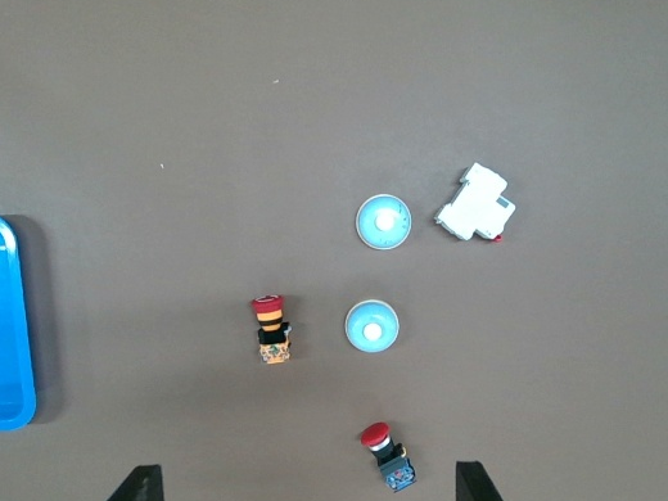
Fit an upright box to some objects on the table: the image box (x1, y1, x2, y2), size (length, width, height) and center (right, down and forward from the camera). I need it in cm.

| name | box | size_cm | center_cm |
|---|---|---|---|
| blue round cup | [356, 194, 411, 249] | [6.1, 5.9, 3.0] | [5.7, -3.2, 57.8] |
| blue round cup | [346, 299, 400, 353] | [6.0, 5.9, 4.1] | [4.5, 8.7, 57.9] |
| small toy figurine | [361, 423, 416, 492] | [8.3, 3.8, 3.4] | [6.8, 24.8, 58.7] |

